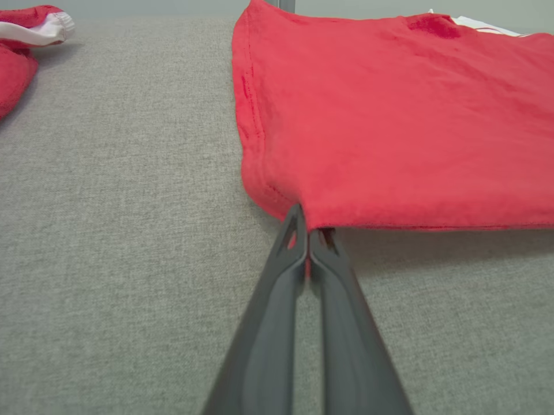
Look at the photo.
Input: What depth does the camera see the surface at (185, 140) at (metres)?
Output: It's about 0.184 m away.
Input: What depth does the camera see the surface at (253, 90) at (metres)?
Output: It's about 0.214 m away.
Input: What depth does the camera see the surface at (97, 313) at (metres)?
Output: It's about 0.127 m away.
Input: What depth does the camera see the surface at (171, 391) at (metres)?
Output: It's about 0.114 m away.
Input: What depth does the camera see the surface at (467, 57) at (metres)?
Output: It's about 0.269 m away.
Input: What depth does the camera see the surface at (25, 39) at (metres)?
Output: It's about 0.222 m away.
